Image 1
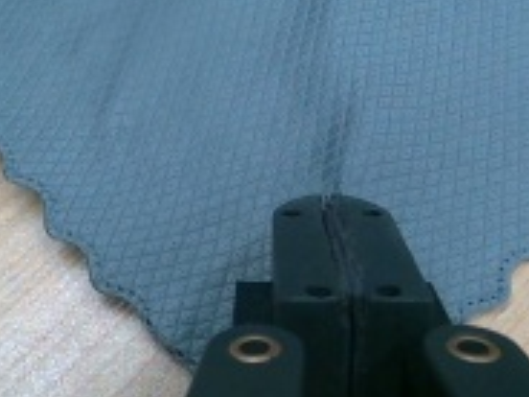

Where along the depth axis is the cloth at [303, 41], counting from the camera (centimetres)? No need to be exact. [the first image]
14 cm from the camera.

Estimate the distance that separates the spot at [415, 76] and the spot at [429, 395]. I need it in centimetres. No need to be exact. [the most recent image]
Just about 9 cm.

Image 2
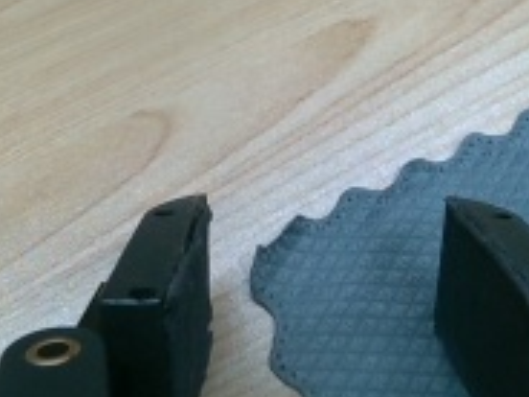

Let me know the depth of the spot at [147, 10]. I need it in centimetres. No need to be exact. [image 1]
The depth is 14 cm.

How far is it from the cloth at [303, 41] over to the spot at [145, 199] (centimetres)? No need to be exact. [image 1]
Estimated: 5 cm.

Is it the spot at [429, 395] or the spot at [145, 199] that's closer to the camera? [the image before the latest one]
The spot at [429, 395].

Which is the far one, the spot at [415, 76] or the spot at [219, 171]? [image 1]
It's the spot at [415, 76].

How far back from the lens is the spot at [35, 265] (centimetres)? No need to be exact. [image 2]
Close to 12 cm.

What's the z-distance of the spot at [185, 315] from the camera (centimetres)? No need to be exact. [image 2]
Roughly 8 cm from the viewpoint.

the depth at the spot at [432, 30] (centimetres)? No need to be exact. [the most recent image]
Depth: 14 cm.

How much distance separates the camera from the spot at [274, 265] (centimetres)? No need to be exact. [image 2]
Somewhere near 12 cm.

